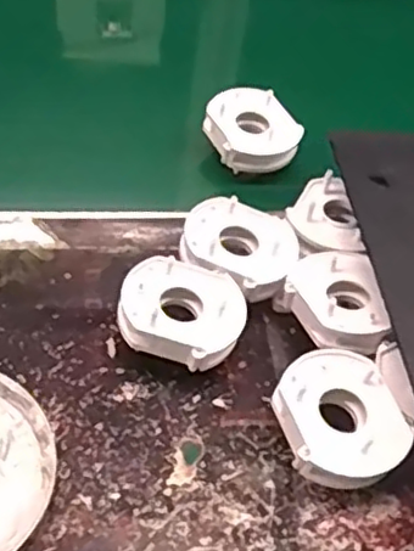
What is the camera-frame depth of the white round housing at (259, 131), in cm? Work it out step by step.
Edge pixels: (201, 129), (304, 129)
True size parallel to the image plane: about 7.6 cm
Size in the image = 304 - 201 = 103 px
Focal length: about 760 px
Depth = focal length * true size / size in the image = 760 * 7.6 / 103 = 56.1 cm
